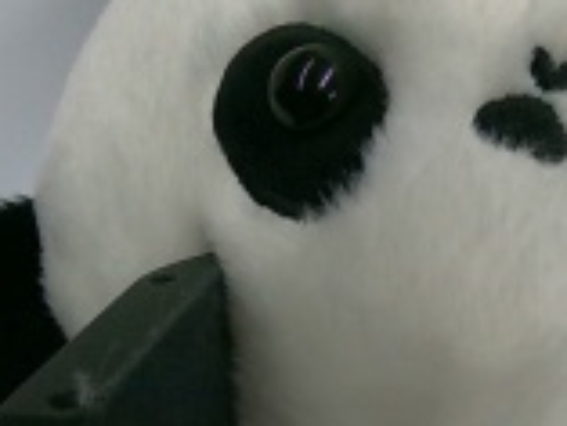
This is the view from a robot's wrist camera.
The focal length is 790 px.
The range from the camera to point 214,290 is 86 millimetres.
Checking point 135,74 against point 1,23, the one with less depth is point 135,74.
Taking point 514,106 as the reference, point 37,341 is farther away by 25 millimetres.
